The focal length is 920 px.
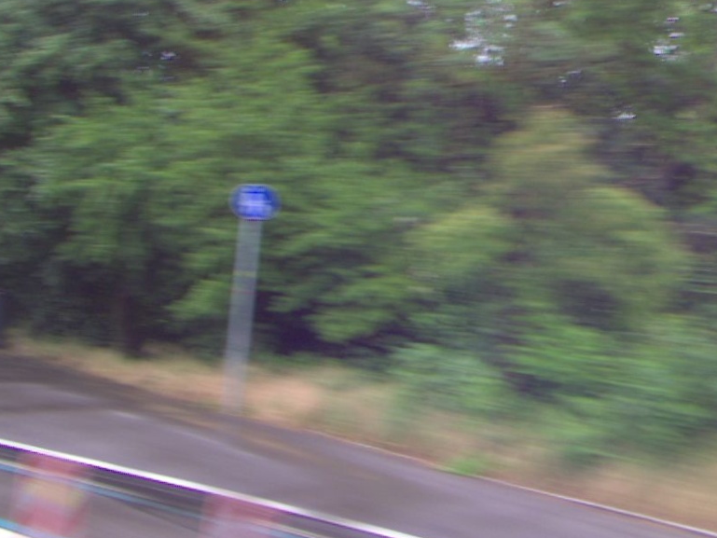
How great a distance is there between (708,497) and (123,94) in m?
11.6

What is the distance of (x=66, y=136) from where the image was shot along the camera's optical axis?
45.5 ft

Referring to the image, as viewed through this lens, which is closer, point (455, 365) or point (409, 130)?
point (455, 365)

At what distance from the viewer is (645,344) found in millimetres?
9528

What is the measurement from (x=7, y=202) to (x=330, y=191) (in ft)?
18.6

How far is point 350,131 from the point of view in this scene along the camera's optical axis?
558 inches

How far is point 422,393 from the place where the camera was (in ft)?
34.5

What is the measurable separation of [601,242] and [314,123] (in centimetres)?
457

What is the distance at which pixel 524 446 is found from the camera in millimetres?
9134

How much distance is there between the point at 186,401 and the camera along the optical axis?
1276 cm

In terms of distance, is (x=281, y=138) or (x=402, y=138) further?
(x=402, y=138)

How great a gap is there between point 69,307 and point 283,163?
27.0 ft

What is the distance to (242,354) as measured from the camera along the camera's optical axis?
13003 millimetres

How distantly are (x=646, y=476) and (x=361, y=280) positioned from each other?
212 inches

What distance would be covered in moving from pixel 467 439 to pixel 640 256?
3.00m

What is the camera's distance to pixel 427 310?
39.9 feet

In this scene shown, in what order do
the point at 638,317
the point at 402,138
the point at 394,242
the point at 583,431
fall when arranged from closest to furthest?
1. the point at 583,431
2. the point at 638,317
3. the point at 394,242
4. the point at 402,138

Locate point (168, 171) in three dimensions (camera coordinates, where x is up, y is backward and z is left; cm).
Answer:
(119, -1270, 238)

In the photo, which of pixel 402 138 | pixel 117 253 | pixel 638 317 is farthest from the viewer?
pixel 402 138

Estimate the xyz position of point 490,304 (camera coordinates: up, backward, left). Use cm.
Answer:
(-44, -1213, -176)

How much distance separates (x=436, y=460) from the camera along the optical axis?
378 inches

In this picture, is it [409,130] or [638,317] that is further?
[409,130]

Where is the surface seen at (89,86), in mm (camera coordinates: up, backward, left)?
(2652, -15455, 4020)
